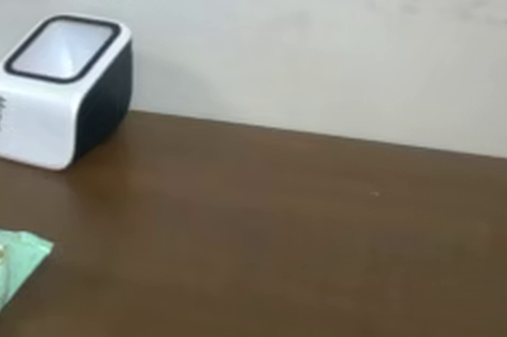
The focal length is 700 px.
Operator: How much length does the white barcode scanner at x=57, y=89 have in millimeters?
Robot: 145
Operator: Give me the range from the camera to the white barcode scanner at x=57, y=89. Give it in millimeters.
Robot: 526
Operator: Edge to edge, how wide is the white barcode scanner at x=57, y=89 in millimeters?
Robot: 103
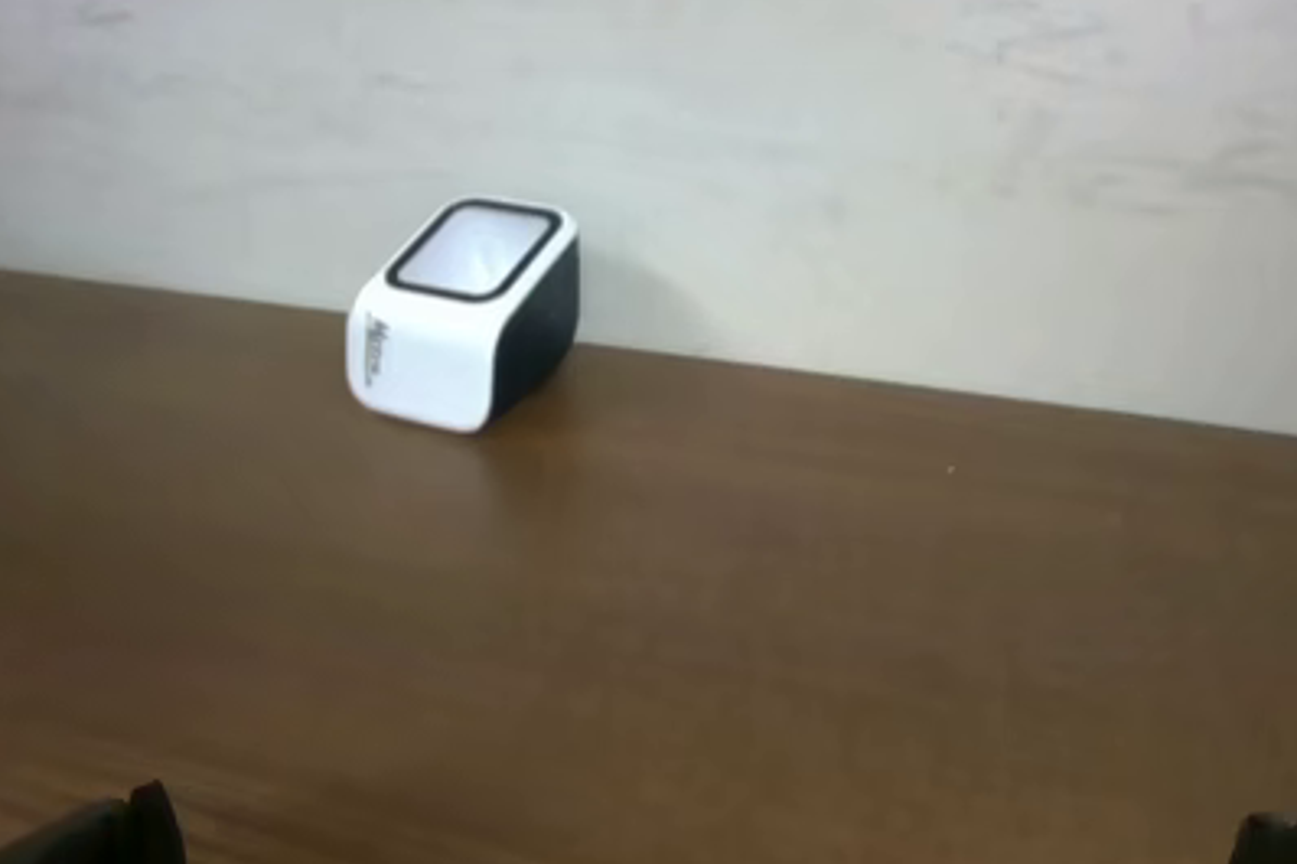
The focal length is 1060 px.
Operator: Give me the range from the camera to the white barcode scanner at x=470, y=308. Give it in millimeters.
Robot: 527
